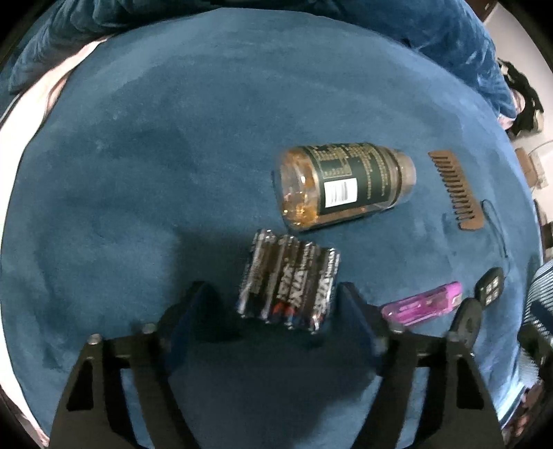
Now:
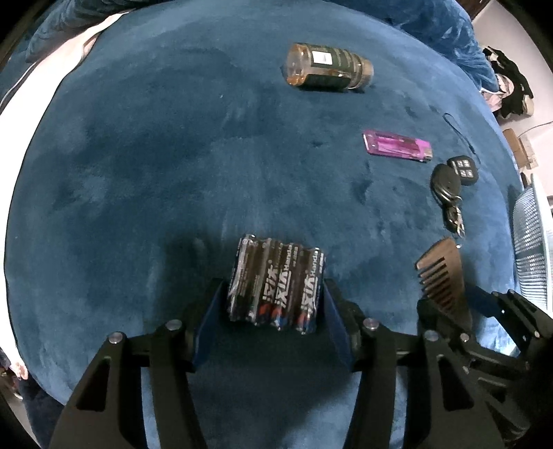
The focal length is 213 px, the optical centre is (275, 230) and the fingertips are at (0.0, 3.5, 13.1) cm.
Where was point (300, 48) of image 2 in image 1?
[297, 167]
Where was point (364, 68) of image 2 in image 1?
[404, 174]
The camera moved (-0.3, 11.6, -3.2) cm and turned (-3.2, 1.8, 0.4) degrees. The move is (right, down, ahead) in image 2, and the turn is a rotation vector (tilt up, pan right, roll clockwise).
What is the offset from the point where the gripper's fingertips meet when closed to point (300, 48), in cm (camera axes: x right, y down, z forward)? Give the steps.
Match in image 1: (297, 167)
Lens distortion: too large to triangulate
Estimated depth ≈ 13.1 cm
Right of the camera ≈ 2.1 cm
Down from the camera ≈ -15.5 cm
From the fingertips = (right, down, depth) - fingertips = (2.1, -15.5, 13.1) - (0.0, 3.5, 13.1) = (2.1, -19.0, 0.0) cm
Would the fingertips close on that exact spot? no
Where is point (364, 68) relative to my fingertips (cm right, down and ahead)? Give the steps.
Match in image 1: (404, 174)
Lens distortion: too large to triangulate
Estimated depth ≈ 14.9 cm
Right of the camera ≈ 8.7 cm
Down from the camera ≈ -15.9 cm
From the fingertips = (right, down, depth) - fingertips = (8.7, -15.9, 14.9) - (0.0, 3.5, 13.1) = (8.7, -19.4, 1.8) cm
Would the fingertips close on that exact spot? no
